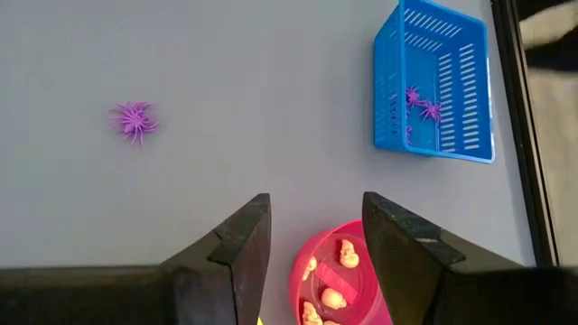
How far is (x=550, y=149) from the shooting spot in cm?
151.1

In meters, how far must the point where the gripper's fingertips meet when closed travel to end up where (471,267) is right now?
0.06

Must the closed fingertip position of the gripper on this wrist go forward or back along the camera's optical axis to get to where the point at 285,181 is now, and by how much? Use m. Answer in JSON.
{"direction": "forward", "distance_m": 0.154}

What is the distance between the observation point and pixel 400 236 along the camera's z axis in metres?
0.08

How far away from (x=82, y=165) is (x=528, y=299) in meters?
0.25

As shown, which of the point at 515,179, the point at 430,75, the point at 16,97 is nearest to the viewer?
the point at 16,97

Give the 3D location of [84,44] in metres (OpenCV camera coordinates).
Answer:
(-0.156, -0.089, 0.221)

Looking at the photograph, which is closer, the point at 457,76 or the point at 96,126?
the point at 96,126

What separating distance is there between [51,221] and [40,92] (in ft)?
0.30

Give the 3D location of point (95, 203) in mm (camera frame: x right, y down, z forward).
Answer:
(-139, 29, 209)

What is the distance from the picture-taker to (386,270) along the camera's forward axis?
0.286ft

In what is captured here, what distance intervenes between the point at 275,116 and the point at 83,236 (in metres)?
0.17

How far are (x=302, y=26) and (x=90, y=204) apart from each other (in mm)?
243

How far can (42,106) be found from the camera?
0.21 metres

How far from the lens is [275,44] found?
0.920 ft

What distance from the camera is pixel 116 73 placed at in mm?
226

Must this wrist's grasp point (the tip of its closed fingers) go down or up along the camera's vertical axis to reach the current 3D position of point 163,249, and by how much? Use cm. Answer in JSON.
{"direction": "down", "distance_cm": 4.7}

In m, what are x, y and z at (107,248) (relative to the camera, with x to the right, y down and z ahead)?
(-0.129, 0.061, 0.207)

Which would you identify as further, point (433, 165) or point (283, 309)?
point (433, 165)

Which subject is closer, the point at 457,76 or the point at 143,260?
the point at 143,260

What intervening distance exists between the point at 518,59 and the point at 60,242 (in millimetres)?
529

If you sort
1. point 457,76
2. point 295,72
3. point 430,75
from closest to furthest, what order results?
point 295,72 < point 457,76 < point 430,75

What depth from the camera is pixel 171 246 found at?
0.729 ft

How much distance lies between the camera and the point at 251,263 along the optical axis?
0.07 meters

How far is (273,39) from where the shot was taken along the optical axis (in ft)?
0.92

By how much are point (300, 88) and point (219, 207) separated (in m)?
0.13

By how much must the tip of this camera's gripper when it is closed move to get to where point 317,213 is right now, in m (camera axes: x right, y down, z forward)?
(0.015, 0.028, 0.160)
